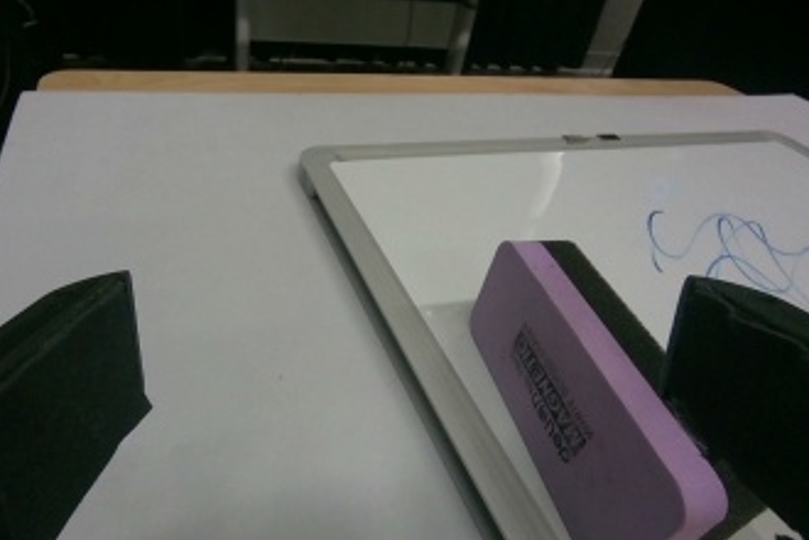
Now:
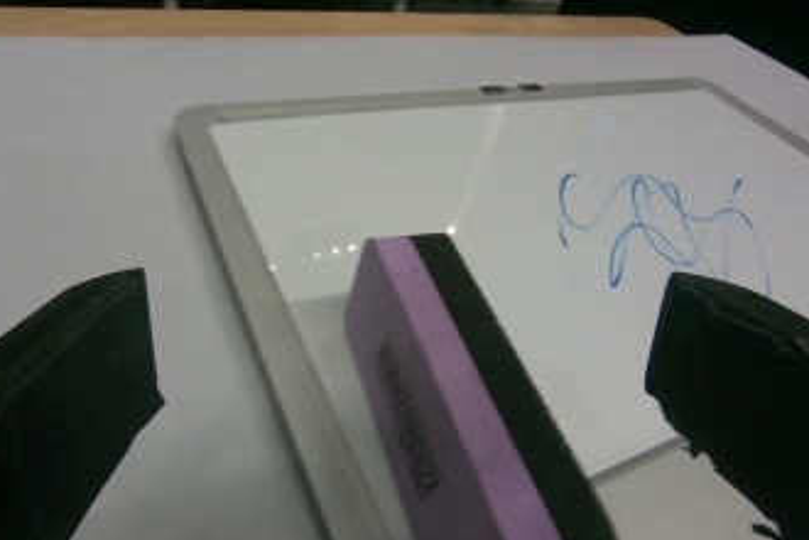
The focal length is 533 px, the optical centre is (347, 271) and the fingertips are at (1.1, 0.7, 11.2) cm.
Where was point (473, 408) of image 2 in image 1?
[621, 370]
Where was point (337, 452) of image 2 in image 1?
[478, 430]
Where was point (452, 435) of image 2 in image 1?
[604, 392]
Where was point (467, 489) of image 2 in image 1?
[621, 436]
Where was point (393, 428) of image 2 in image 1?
[532, 404]
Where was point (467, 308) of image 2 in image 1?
[600, 297]
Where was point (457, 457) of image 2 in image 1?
[610, 410]
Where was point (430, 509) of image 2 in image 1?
[575, 468]
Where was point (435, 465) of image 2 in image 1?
[583, 425]
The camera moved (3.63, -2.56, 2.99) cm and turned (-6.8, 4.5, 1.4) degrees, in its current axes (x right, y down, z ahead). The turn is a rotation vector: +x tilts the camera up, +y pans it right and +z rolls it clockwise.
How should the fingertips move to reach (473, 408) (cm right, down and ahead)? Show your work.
In image 1: (621, 370)
Lens distortion: small
Without the rotation = (621, 370) rotated by (6.8, -4.5, -1.4) degrees = (568, 297)
Disparity in y = 297 - 408 = -111 px
Pixels from centre = 297 - 271 = 26 px
Depth = (focal length * move down - pixels from centre * move ahead) / disparity = (533 * (-2.56) - 26 * 2.99) / (-111) = (-1364.48 - 77.74) / (-111) = -1442.22 / (-111) = 13.0 cm
Right of the camera = (x - centre x) * depth / focal length = (473 - 347) * 13.0 / 533 = 3.1 cm
Down from the camera = (y - centre y) * depth / focal length = (408 - 271) * 13.0 / 533 = 3.3 cm
From the fingertips = (right, down, depth) - fingertips = (3.1, 3.3, 13.0) - (1.1, 0.7, 11.2) = (2.0, 2.6, 1.8) cm
Would the fingertips close on that exact spot? no
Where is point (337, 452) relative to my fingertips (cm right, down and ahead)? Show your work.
In image 1: (478, 430)
Lens distortion: small
Without the rotation = (478, 430) rotated by (6.8, -4.5, -1.4) degrees = (434, 359)
Disparity in x = 434 - 337 = 97 px
Pixels from centre = 434 - 347 = 87 px
Depth = (focal length * move right - pixels from centre * move ahead) / disparity = (533 * 3.63 - 87 * 2.99) / 97 = (1934.79 - 260.13) / 97 = 1674.66 / 97 = 17.3 cm
Right of the camera = (x - centre x) * depth / focal length = (337 - 347) * 17.3 / 533 = -0.3 cm
Down from the camera = (y - centre y) * depth / focal length = (452 - 271) * 17.3 / 533 = 5.9 cm
From the fingertips = (right, down, depth) - fingertips = (-0.3, 5.9, 17.3) - (1.1, 0.7, 11.2) = (-1.4, 5.2, 6.1) cm
Would the fingertips close on that exact spot? no
